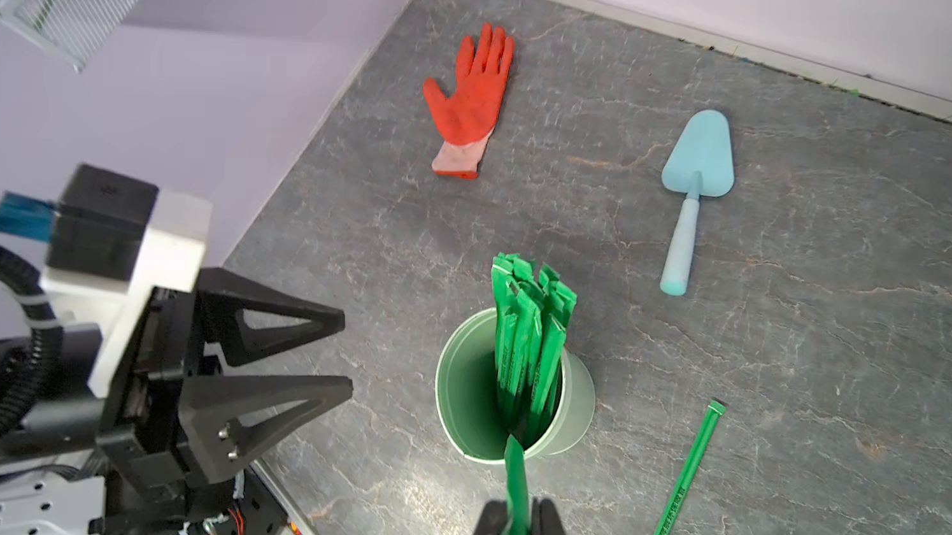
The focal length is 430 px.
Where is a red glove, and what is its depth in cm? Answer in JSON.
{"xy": [466, 116], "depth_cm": 59.2}
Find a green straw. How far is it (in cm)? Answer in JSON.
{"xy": [716, 408], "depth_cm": 40.3}
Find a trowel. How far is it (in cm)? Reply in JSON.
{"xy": [699, 174], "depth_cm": 46.9}
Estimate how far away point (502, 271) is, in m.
0.27
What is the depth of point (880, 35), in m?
0.42
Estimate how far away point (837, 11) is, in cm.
42.6
